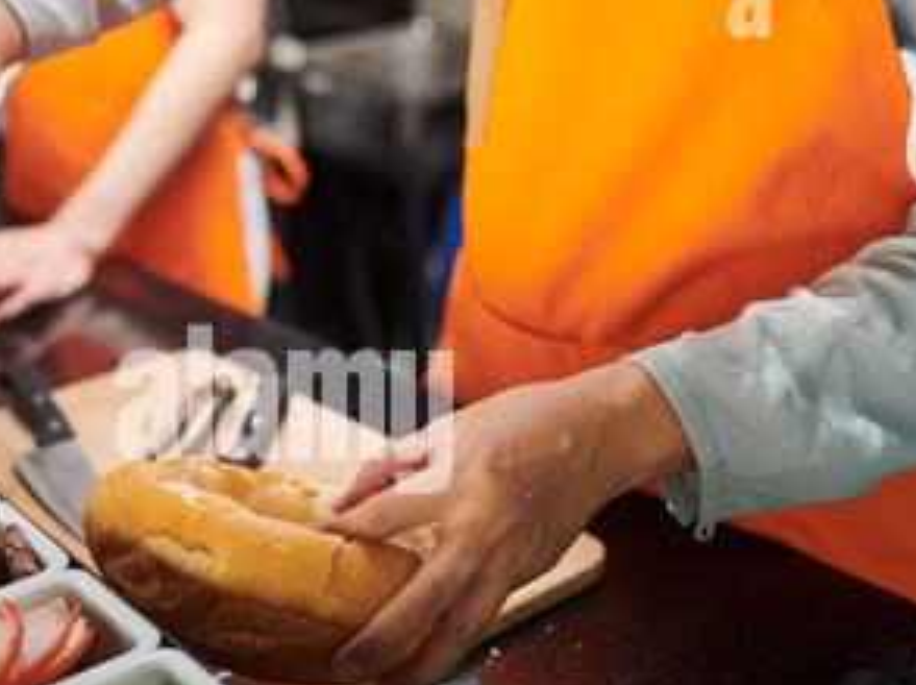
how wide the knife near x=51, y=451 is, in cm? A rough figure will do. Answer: 4 cm
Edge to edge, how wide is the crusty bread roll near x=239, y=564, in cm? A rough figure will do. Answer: 9 cm
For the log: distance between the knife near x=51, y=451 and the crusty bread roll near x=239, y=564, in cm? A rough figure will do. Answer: 27 cm
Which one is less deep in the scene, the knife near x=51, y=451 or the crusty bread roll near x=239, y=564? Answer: the crusty bread roll
